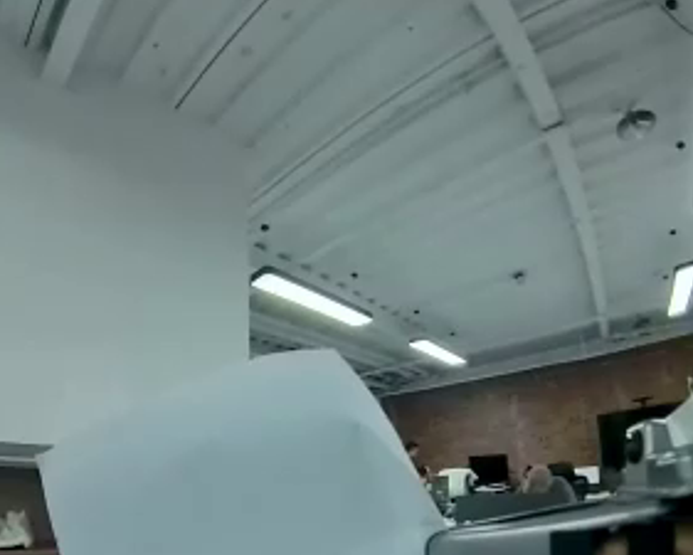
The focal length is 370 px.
(1) So how far away from us is the spot at (x=341, y=80) in this picture? Answer in a sentence.
Solution: From the lens, the spot at (x=341, y=80) is about 1.80 m away.
(2) How far from the camera would you say the spot at (x=605, y=403) is? Answer in a sentence.
Solution: The spot at (x=605, y=403) lies at roughly 4.37 m from the camera.
(3) Distance between the spot at (x=528, y=242) and the spot at (x=570, y=282) please
Answer in a sentence.
Solution: The spot at (x=570, y=282) lies at a distance from the spot at (x=528, y=242) of about 0.96 m.
(4) What is the distance between the camera and the spot at (x=528, y=242)? Answer in a sentence.
Solution: The photo places the spot at (x=528, y=242) at a depth of 3.08 m.
(5) What's the camera's distance to the spot at (x=277, y=213)? Answer in a sentence.
Solution: The camera is separated from the spot at (x=277, y=213) by 2.56 m.
(6) distance from camera to the spot at (x=146, y=371)? Tell me briefly.
Solution: The spot at (x=146, y=371) is at a depth of 1.07 m.
(7) I'd like the distance from the camera to the spot at (x=570, y=282). Answer in a sentence.
Solution: The distance from the camera to the spot at (x=570, y=282) is 3.63 m.
(8) How far does the spot at (x=94, y=171) sit from the spot at (x=146, y=371)? Answer in a sentence.
Solution: The distance separating the spot at (x=146, y=371) and the spot at (x=94, y=171) is roughly 0.79 m.
